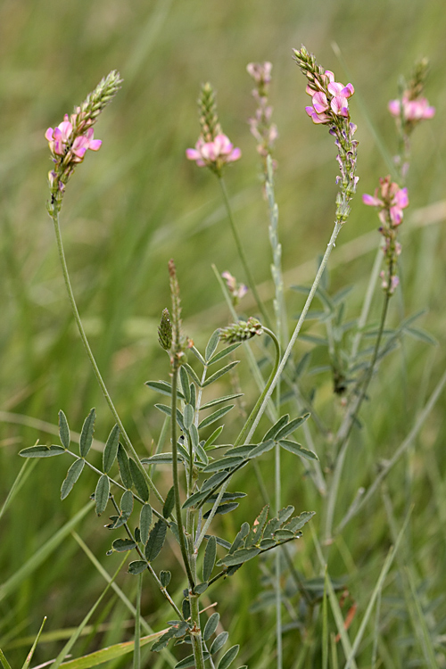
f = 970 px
**Let me know the depth of the green leaflet seen at (87, 433). Answer in a sentence.**
The green leaflet seen at (87, 433) appears at a camera distance of 35.2 cm.

**Camera distance of the green stem seen at (92, 359)? Answer in a sentence.**
The z-distance from the camera to the green stem seen at (92, 359) is 31.5 cm.

**The point at (342, 372) is how far from the camera? Answer in a sentence.**
Along the camera's viewing axis, the point at (342, 372) is 44.3 cm out.

**Depth-wise, which is further back, the point at (337, 360) or the point at (60, 165)? Answer in a sentence.**
Measured from the camera, the farther of the point at (337, 360) and the point at (60, 165) is the point at (337, 360).

**Guess how far the flower cluster seen at (335, 120) is from the lens. Answer in a sentence.**
The distance from the camera to the flower cluster seen at (335, 120) is 32.7 cm.

**Distance between the green stem seen at (92, 359) and the green leaflet seen at (87, 433) please
Answer in a sentence.**
The direct distance between the green stem seen at (92, 359) and the green leaflet seen at (87, 433) works out to 4.7 cm.

